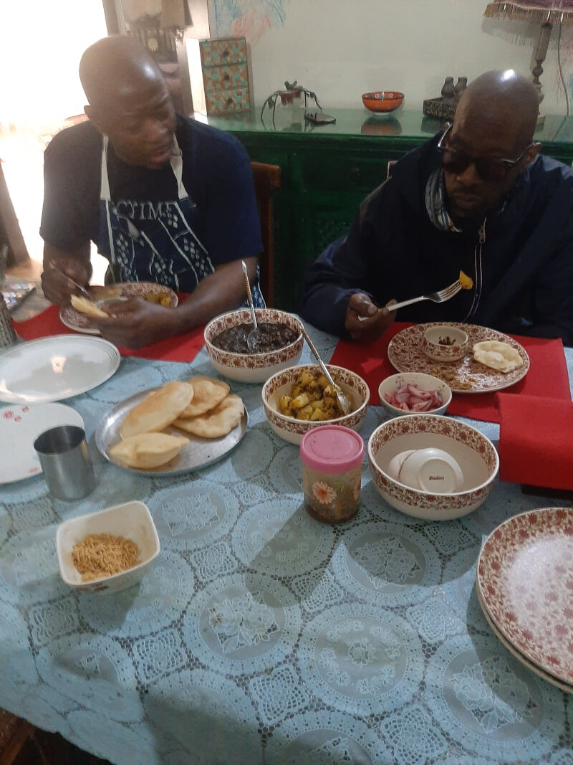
The depth of the red placemat at (152, 351) is 1.32 m.
The depth of the bowl of sev noodles at (107, 548) is 0.89 m.
The depth of the floral patterned plate at (460, 368) is 1.22 m.
The depth of the large floral bowl at (437, 437) is 1.03 m.
The depth of the metal fork at (430, 296) is 1.33 m.
The depth of the surface at (521, 123) is 1.24 m.
In this image, the depth of the surface at (326, 501) is roughly 0.91 m.
Compared with the surface at (245, 599), the surface at (147, 102) is farther from the lens by 0.54 m.
